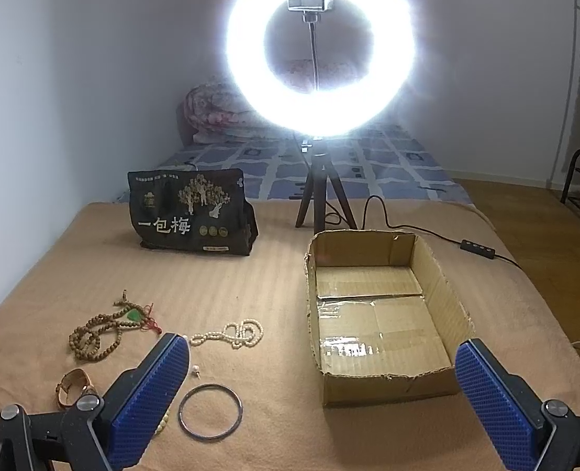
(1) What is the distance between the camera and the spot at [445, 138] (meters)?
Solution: 1.654 meters
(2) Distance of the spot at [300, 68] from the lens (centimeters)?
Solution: 44.0 centimeters
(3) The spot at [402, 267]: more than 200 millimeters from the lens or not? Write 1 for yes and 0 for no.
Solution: 1
